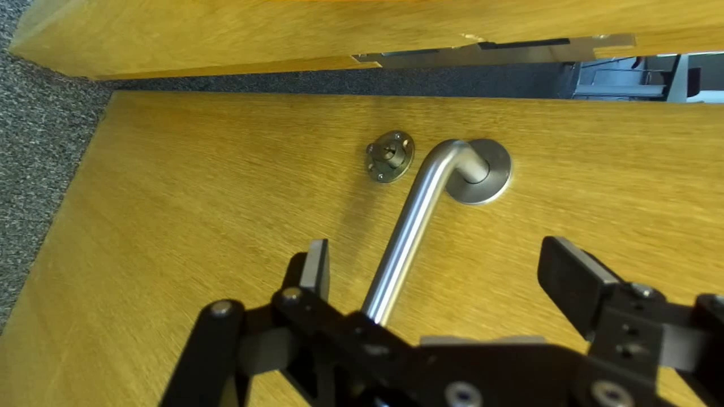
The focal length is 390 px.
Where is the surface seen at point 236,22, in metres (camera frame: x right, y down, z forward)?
(-0.085, -0.128, 0.275)

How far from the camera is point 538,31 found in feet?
0.602

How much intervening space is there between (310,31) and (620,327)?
0.232m

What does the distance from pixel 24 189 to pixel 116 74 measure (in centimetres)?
47.3

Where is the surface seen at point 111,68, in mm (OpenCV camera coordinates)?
(-393, -217, 622)

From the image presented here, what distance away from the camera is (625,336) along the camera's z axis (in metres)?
0.088

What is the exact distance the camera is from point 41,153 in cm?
90.6

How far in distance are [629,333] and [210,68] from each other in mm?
443

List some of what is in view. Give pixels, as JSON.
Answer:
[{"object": "handle", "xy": [404, 237]}]

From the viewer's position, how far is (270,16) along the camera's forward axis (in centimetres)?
24.7

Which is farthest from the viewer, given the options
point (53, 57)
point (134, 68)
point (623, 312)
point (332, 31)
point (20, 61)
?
point (20, 61)

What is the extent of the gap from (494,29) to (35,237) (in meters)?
1.127

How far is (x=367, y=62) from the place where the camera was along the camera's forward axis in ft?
0.943

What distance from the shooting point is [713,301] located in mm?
103

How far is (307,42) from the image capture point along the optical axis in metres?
0.269

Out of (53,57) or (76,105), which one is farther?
(76,105)

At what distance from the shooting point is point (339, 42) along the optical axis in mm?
253

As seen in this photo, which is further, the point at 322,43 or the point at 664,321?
the point at 322,43
